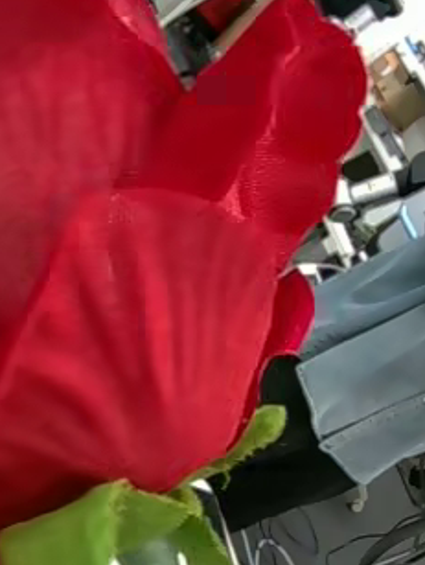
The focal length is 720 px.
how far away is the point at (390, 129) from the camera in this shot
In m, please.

Looks like 6.508m.

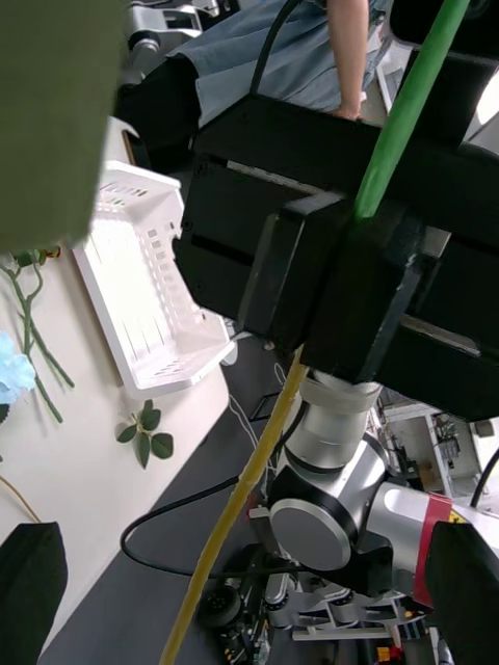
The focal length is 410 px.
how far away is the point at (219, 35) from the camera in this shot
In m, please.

Looks like 1.150m.

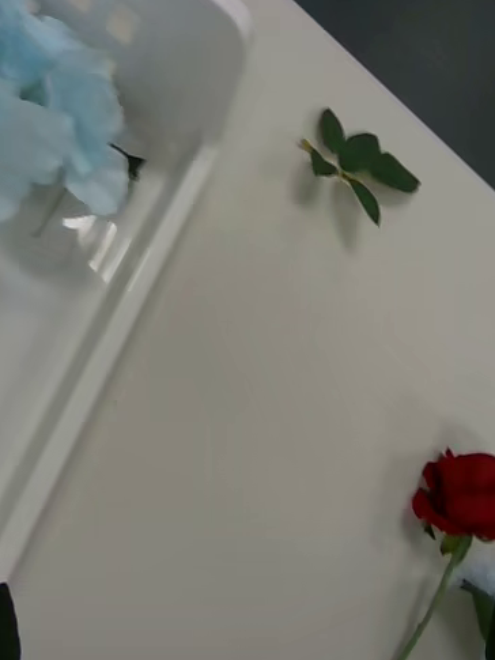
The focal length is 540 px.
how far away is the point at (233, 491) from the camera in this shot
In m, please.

Looks like 0.366m.

